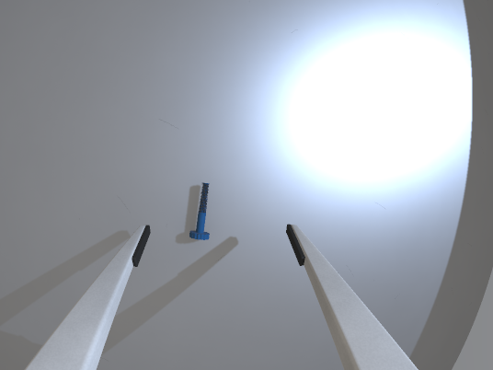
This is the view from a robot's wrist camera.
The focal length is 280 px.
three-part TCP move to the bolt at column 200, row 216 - 0.4 inches to the left, then 0.1 inches up, then 0.5 inches forward
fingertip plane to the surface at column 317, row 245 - 0.9 inches
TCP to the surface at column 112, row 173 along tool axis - 0.8 inches
